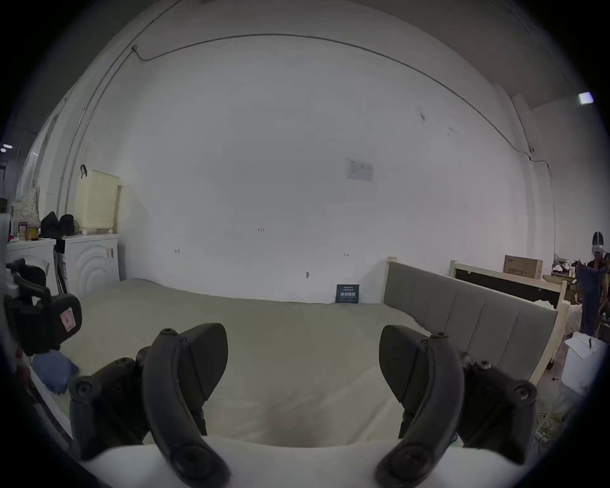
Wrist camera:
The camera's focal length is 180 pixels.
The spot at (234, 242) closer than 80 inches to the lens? yes
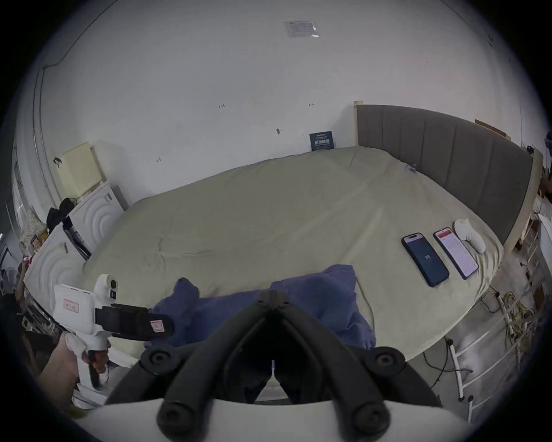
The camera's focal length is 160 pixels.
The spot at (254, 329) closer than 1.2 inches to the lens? no
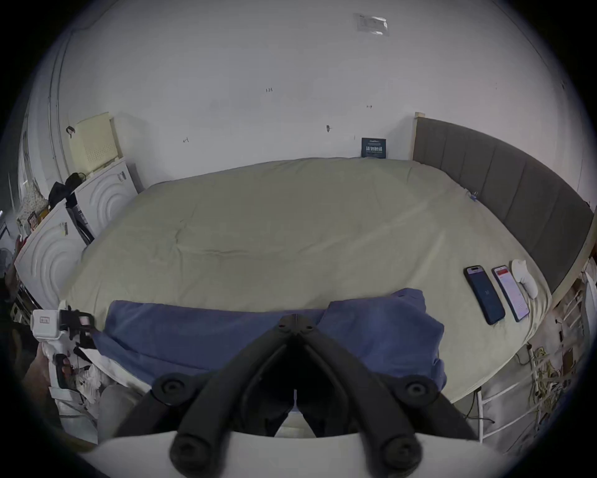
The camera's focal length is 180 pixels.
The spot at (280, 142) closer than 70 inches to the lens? yes
